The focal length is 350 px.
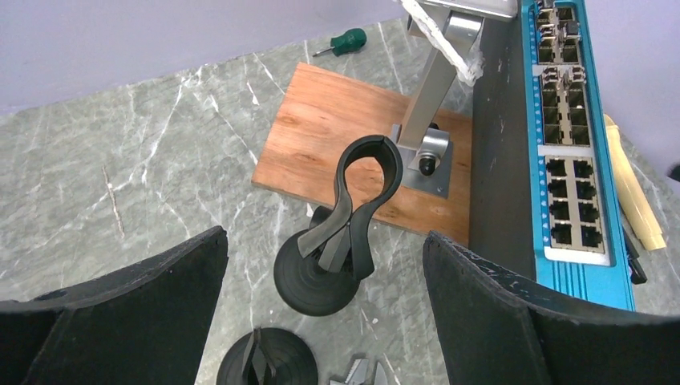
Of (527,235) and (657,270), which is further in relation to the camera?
(657,270)

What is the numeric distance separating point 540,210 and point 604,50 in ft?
2.171

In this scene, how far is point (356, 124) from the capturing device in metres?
0.524

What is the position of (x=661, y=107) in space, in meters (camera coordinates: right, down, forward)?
(0.569, -0.155, 0.605)

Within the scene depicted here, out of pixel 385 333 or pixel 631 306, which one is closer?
pixel 631 306

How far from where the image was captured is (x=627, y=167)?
559 mm

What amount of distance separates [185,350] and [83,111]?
19.70 inches

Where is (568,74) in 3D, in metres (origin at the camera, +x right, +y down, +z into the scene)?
(0.150, -0.079, 0.224)

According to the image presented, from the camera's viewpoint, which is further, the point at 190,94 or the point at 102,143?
the point at 190,94

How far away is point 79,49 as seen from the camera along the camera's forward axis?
0.431m

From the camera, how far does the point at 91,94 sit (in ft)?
1.587

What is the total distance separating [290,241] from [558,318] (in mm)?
395

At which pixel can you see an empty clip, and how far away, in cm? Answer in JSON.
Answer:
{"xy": [368, 172], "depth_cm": 49.6}

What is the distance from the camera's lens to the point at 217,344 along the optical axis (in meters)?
0.390

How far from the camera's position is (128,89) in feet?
1.631

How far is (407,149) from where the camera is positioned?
1.643ft

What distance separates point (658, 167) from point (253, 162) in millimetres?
735

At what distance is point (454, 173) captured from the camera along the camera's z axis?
1.710 ft
